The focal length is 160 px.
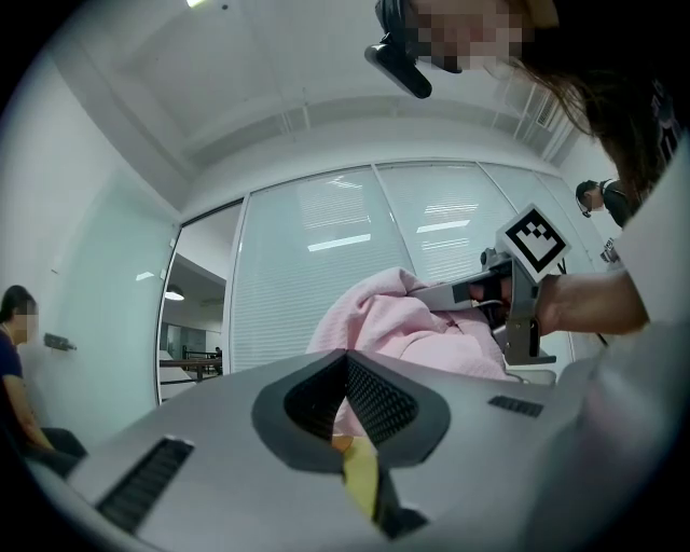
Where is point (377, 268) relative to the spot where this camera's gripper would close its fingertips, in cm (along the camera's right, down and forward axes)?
(17.1, -7.9, 76.7)

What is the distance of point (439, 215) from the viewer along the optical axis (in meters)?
0.99

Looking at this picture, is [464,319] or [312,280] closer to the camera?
[464,319]

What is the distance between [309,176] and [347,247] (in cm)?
81.1

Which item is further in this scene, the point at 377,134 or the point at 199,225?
the point at 199,225

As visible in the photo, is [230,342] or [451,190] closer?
[230,342]

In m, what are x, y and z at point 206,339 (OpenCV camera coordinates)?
(-3.750, 1.778, 3.441)

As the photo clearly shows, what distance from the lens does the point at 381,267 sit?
87.8cm

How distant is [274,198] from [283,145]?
1.03 m

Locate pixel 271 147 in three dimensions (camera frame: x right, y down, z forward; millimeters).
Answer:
(-918, -1576, 1619)

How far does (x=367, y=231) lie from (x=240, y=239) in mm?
909

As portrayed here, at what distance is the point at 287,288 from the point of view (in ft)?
2.94

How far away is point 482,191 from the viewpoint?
1064 millimetres

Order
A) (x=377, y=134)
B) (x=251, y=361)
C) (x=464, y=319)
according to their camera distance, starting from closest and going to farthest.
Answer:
(x=464, y=319), (x=251, y=361), (x=377, y=134)

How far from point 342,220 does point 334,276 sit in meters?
0.40

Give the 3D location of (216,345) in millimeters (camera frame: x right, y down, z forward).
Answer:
(-3609, 2022, 3638)

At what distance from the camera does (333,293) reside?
33.64 inches

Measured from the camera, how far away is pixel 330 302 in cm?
83.9

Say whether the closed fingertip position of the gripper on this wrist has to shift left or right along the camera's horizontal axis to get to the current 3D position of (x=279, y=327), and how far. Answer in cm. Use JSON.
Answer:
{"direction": "left", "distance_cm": 35.9}

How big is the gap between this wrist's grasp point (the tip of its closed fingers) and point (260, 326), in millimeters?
898

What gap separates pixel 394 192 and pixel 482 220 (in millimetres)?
690

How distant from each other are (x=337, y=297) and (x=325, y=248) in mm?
312

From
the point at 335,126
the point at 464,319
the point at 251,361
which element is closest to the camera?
the point at 464,319

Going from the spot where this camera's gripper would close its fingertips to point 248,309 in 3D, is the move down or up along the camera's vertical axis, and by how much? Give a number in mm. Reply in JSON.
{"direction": "down", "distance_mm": 162}

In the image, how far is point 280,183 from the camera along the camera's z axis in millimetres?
1268

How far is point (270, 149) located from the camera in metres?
1.59

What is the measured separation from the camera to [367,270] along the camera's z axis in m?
0.88
